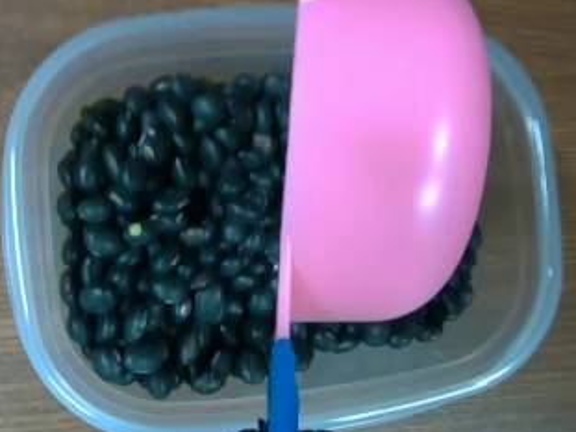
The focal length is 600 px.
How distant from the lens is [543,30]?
0.280 meters

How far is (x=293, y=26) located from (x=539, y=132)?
0.083 m

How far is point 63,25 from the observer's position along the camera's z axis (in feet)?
0.752

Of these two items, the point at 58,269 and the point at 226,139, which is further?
the point at 226,139

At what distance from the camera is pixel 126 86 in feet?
0.573

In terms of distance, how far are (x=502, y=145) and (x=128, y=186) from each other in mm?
119

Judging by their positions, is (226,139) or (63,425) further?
(63,425)

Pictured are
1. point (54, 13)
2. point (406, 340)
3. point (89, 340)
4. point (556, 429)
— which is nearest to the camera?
point (89, 340)

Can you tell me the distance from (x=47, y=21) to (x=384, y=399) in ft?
0.596

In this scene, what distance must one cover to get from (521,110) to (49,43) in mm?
170

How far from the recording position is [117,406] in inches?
6.03

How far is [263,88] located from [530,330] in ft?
0.366

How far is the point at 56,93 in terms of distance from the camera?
0.157 metres

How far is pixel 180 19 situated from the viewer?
164 mm

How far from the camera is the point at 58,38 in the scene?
0.228 metres

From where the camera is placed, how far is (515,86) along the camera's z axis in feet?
0.615

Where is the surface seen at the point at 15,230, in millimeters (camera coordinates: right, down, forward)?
(-69, 4, 152)

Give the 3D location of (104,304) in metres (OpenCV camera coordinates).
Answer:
(-0.050, 0.024, 0.162)

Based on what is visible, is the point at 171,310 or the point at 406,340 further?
the point at 406,340

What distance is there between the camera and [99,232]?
0.166 metres

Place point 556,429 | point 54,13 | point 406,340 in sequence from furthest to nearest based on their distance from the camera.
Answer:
1. point 556,429
2. point 54,13
3. point 406,340

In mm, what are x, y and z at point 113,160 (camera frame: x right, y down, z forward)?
(-49, -16, 170)
